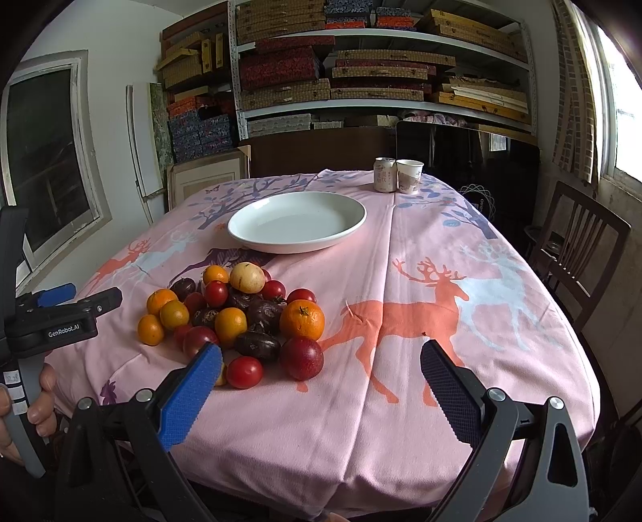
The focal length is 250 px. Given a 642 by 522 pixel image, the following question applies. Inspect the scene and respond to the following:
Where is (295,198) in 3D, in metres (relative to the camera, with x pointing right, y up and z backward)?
(-0.062, 0.173, -0.548)

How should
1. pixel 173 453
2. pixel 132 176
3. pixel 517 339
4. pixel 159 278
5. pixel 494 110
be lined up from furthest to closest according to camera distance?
pixel 132 176, pixel 494 110, pixel 159 278, pixel 517 339, pixel 173 453

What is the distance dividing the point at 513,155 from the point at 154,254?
1721 millimetres

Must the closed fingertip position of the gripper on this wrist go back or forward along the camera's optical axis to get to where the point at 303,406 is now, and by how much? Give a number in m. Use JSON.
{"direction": "forward", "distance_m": 0.048}

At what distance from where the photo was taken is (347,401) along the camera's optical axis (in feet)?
0.59

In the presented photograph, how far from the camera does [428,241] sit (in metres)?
0.39

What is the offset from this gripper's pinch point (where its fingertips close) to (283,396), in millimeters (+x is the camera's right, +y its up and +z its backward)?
(-34, -66, -58)

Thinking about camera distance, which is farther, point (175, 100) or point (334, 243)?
point (175, 100)

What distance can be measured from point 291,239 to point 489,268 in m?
0.33

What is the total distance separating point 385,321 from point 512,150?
1.50 meters

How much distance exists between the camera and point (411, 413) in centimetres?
16.3

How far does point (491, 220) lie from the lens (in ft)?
4.01

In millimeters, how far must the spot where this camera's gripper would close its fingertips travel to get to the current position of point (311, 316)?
102

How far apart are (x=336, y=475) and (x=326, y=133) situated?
1463 mm

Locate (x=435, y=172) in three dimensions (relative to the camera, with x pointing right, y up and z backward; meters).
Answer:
(0.619, 0.557, -1.183)

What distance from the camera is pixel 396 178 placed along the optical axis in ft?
2.00

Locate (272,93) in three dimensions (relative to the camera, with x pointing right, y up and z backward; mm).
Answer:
(-294, 1041, -1134)

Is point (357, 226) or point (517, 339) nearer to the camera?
point (517, 339)

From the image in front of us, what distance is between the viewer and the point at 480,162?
1093mm

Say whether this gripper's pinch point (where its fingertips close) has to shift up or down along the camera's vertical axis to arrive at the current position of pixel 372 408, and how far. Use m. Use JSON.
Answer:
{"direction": "down", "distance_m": 0.070}

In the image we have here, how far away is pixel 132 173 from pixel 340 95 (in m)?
1.37

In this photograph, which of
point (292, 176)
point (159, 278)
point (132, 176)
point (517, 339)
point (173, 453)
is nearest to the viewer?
point (173, 453)

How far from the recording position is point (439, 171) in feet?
3.85

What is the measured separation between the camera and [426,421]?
155 mm

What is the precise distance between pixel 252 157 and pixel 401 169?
3.617 ft

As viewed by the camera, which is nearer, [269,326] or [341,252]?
[269,326]

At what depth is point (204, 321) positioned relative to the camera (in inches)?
9.92
